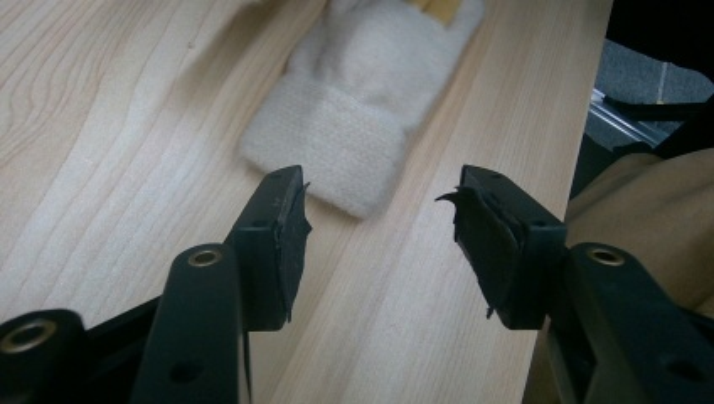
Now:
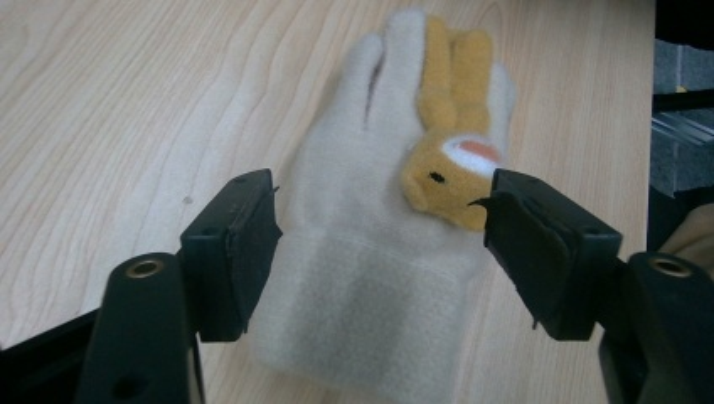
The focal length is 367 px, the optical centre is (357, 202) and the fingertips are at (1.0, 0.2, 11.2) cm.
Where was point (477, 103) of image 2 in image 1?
[450, 1]
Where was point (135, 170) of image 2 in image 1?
[146, 16]
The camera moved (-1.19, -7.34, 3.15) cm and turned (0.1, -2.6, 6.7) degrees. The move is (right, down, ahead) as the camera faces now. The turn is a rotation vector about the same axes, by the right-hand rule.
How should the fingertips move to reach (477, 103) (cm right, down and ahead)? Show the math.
Same point in image 1: (450, 1)
Lens distortion: small
Without the rotation = (450, 1) rotated by (-0.1, 2.6, -6.7) degrees = (443, -11)
Shift in y = -11 - 103 = -114 px
Pixels from centre = -11 - 202 = -213 px
Depth = (focal length × move down - pixels from centre × move ahead) / shift = (367 × (-7.34) - (-213) × 3.15) / (-114) = (-2693.78 - (-670.95)) / (-114) = -2022.83 / (-114) = 17.7 cm
Right of the camera = (x - centre x) × depth / focal length = (477 - 357) × 17.7 / 367 = 5.8 cm
Down from the camera = (y - centre y) × depth / focal length = (103 - 202) × 17.7 / 367 = -4.8 cm
Offset = (right, down, depth) - fingertips = (5.8, -4.8, 17.7) - (1.0, 0.2, 11.2) = (4.8, -5.0, 6.5) cm
Would the fingertips close on that exact spot? no
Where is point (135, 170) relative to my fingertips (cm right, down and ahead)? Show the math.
Same point in image 1: (146, 16)
Lens distortion: small
Without the rotation = (146, 16) rotated by (-0.1, 2.6, -6.7) degrees = (148, 46)
Shift in y = 46 - 170 = -124 px
Pixels from centre = 46 - 202 = -156 px
Depth = (focal length × move down - pixels from centre × move ahead) / shift = (367 × (-7.34) - (-156) × 3.15) / (-124) = (-2693.78 - (-491.4)) / (-124) = -2202.38 / (-124) = 17.8 cm
Right of the camera = (x - centre x) × depth / focal length = (135 - 357) × 17.8 / 367 = -10.8 cm
Down from the camera = (y - centre y) × depth / focal length = (170 - 202) × 17.8 / 367 = -1.6 cm
Offset = (right, down, depth) - fingertips = (-10.8, -1.6, 17.8) - (1.0, 0.2, 11.2) = (-11.8, -1.8, 6.6) cm
Would the fingertips close on that exact spot? no
